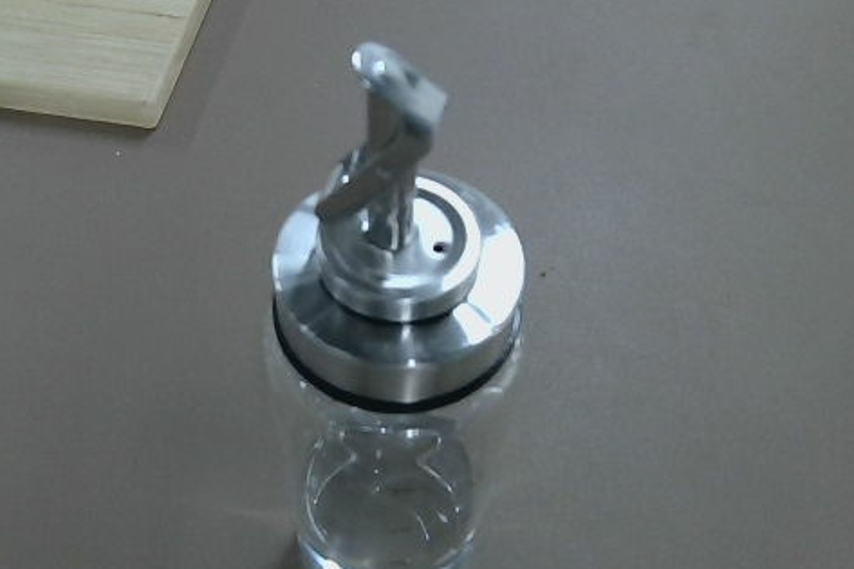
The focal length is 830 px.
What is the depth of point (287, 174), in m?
0.396
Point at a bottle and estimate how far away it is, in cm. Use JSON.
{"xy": [399, 266], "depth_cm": 15.8}
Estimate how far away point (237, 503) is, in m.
0.311
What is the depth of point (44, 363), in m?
0.342
